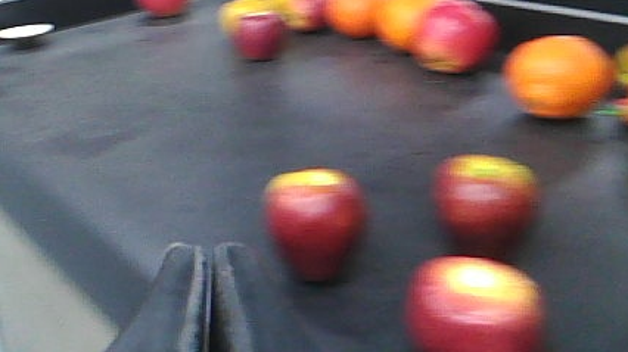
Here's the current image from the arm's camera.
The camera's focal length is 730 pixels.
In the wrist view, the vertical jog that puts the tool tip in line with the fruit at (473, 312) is 18 centimetres down.
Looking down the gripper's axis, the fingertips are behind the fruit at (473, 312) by 25 centimetres.
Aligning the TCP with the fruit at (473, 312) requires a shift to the right.
